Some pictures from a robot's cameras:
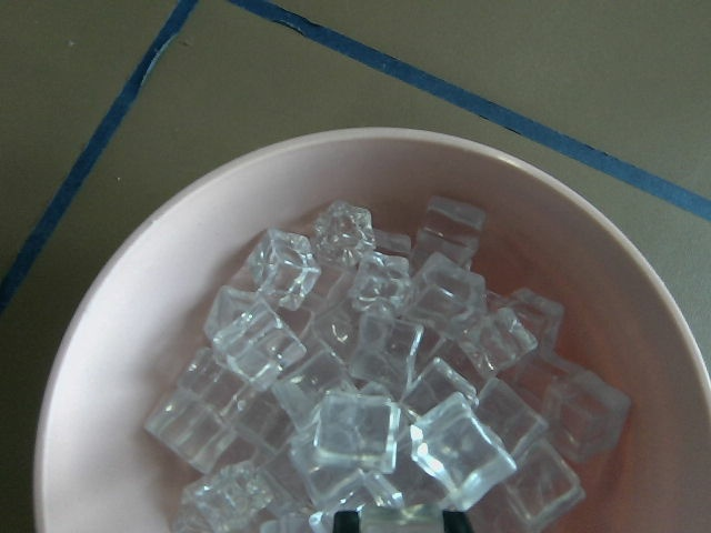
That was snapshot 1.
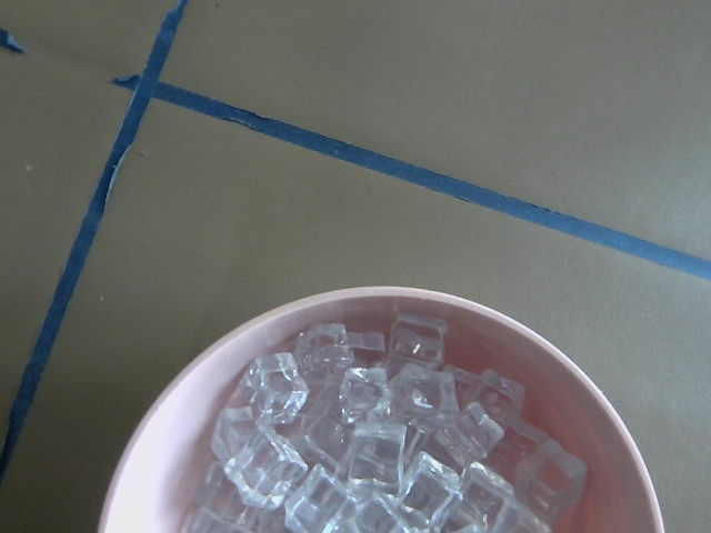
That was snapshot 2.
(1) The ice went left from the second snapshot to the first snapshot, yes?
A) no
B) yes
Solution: A) no
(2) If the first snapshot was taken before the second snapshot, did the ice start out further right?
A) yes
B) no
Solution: A) yes
